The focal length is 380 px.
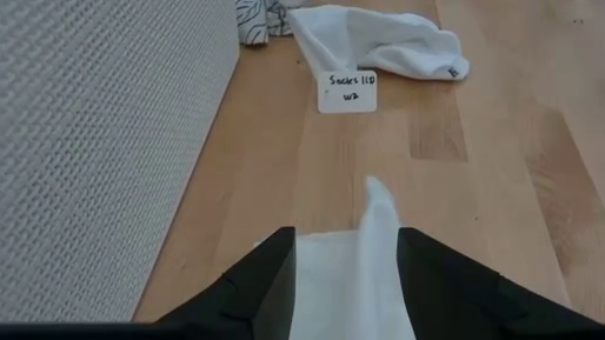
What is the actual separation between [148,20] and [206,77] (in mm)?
97

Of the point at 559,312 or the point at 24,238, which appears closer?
the point at 559,312

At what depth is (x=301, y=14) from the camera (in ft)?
1.06

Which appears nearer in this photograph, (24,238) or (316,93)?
(24,238)

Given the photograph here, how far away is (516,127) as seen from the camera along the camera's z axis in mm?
298

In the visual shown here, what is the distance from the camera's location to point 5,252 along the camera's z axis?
0.13 m

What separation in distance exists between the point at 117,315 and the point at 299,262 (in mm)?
101

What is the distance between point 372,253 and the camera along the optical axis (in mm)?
227

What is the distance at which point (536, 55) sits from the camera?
36.2cm

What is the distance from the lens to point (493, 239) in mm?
235

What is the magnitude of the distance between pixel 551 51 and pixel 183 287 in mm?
391

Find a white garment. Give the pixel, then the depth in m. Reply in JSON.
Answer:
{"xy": [346, 307], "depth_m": 0.201}

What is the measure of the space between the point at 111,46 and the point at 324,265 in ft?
0.52

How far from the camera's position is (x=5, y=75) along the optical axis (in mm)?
120

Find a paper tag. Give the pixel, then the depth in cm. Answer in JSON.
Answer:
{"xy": [348, 91], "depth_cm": 31.9}

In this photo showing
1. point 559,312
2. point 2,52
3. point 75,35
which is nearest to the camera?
point 559,312

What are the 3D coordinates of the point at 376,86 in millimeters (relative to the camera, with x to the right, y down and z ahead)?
(62, -70, 319)

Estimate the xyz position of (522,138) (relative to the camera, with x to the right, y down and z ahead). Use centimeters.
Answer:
(17.1, -2.5, 29.1)

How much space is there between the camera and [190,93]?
0.27 m
